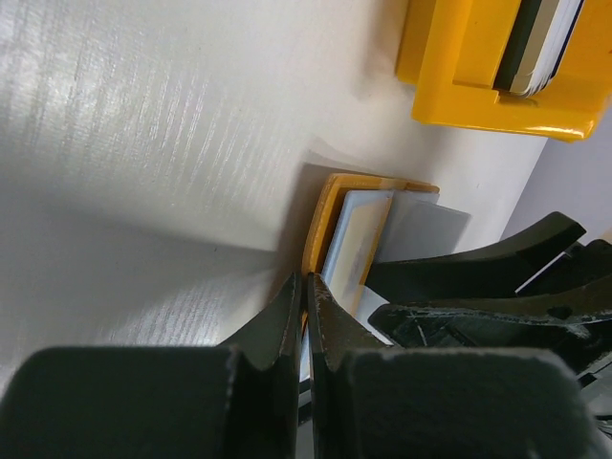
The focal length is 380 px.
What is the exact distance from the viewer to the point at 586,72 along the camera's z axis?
0.607 feet

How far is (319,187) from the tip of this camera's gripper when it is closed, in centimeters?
3.8

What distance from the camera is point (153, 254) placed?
4.12 inches

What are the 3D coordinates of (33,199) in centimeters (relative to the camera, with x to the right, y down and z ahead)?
(-5.5, -0.7, 7.6)

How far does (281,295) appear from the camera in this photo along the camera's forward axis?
11.3 cm

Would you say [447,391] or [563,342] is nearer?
[447,391]

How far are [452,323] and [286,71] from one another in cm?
13.0

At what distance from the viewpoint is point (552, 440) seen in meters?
0.028

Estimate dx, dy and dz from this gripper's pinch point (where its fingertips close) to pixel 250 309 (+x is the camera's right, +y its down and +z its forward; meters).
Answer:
(-0.020, 0.014, 0.003)

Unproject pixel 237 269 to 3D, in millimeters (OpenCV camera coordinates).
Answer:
(-23, 13, 136)

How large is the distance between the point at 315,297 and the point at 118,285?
0.054 m

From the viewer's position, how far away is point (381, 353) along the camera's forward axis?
33 mm

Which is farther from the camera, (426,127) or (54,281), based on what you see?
(426,127)

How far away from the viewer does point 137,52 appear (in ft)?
0.262

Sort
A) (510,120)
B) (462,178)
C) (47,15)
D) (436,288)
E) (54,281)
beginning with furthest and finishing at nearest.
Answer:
1. (462,178)
2. (436,288)
3. (510,120)
4. (54,281)
5. (47,15)

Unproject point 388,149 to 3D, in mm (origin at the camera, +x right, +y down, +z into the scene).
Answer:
(44, -43, 191)

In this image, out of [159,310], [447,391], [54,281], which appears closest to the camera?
[447,391]

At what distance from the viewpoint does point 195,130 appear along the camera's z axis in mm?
99

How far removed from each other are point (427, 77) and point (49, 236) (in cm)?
12.4

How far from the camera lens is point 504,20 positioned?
0.122 metres

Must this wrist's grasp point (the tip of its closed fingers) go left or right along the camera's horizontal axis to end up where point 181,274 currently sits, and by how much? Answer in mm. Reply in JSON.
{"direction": "left", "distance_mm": 36}

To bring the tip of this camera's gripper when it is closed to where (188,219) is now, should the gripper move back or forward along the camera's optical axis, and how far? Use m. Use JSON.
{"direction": "back", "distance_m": 0.040}

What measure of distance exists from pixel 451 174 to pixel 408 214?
0.107m

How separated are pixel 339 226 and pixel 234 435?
0.126 m

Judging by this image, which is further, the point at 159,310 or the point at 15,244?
the point at 159,310

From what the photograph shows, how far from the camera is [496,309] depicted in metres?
0.164

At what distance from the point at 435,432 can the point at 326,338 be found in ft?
0.176
